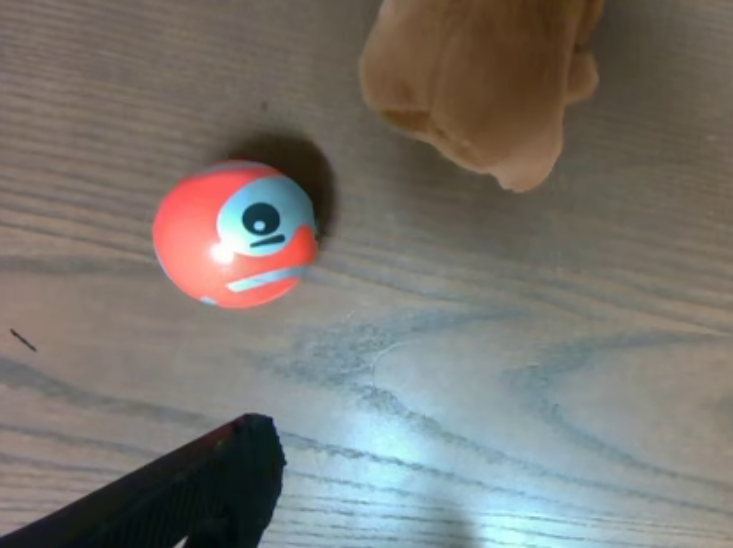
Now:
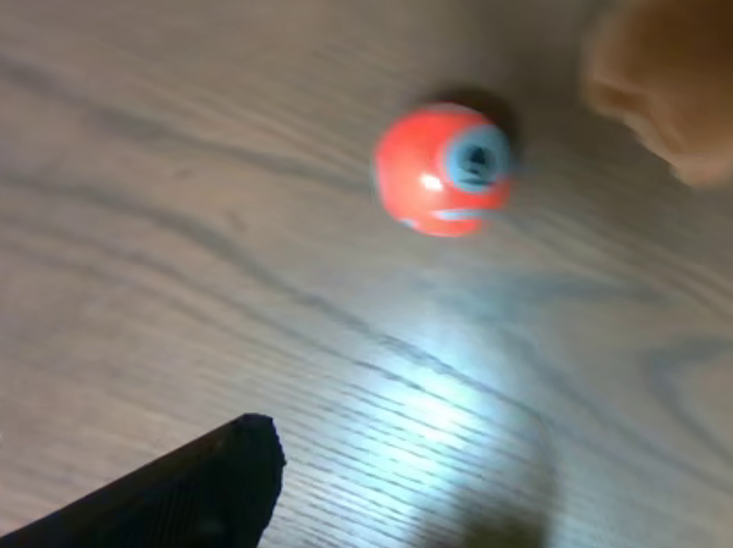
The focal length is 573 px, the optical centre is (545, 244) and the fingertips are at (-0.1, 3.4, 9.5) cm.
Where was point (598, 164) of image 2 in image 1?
[421, 188]
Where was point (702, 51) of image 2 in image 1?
[466, 54]
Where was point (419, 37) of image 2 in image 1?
[192, 93]
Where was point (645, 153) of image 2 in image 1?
[458, 168]
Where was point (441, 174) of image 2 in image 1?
[226, 243]
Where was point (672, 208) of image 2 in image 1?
[508, 216]
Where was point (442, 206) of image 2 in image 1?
[237, 276]
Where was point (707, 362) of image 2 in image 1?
[585, 369]
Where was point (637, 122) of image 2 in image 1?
[430, 139]
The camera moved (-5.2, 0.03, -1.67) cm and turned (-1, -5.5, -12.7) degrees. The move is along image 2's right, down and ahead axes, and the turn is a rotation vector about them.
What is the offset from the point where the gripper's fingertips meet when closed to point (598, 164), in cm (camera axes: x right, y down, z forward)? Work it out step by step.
Same point in image 1: (421, 188)
Lens distortion: small
Without the rotation = (421, 188) rotated by (1, 5.5, 12.7) degrees = (493, 159)
Disparity in x = 493 − 598 = -105 px
Pixels from centre = 493 − 545 = -52 px
Depth = (focal length × move right − pixels from centre × move ahead) / disparity = (573 × (-5.2) − (-52) × (-1.67)) / (-105) = (-2979.6 − 86.84) / (-105) = -3066.44 / (-105) = 29.2 cm
Right of the camera = (x − centre x) × depth / focal length = (598 − 545) × 29.2 / 573 = 2.7 cm
Down from the camera = (y − centre y) × depth / focal length = (164 − 244) × 29.2 / 573 = -4.1 cm
From the fingertips = (right, down, depth) − fingertips = (2.7, -4.1, 29.2) − (-0.1, 3.4, 9.5) = (2.8, -7.5, 19.7) cm
Is that point where the fingertips would close? no
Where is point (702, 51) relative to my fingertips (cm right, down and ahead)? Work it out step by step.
Same point in image 1: (466, 54)
Lens distortion: small
Without the rotation = (466, 54) rotated by (1, 5.5, 12.7) degrees = (565, 37)
Disparity in x = 565 − 702 = -137 px
Pixels from centre = 565 − 545 = 20 px
Depth = (focal length × move right − pixels from centre × move ahead) / disparity = (573 × (-5.2) − 20 × (-1.67)) / (-137) = (-2979.6 − (-33.4)) / (-137) = -2946.2 / (-137) = 21.5 cm
Right of the camera = (x − centre x) × depth / focal length = (702 − 545) × 21.5 / 573 = 5.9 cm
Down from the camera = (y − centre y) × depth / focal length = (51 − 244) × 21.5 / 573 = -7.2 cm
From the fingertips = (right, down, depth) − fingertips = (5.9, -7.2, 21.5) − (-0.1, 3.4, 9.5) = (6.0, -10.6, 12.0) cm
Is that point where the fingertips would close? no
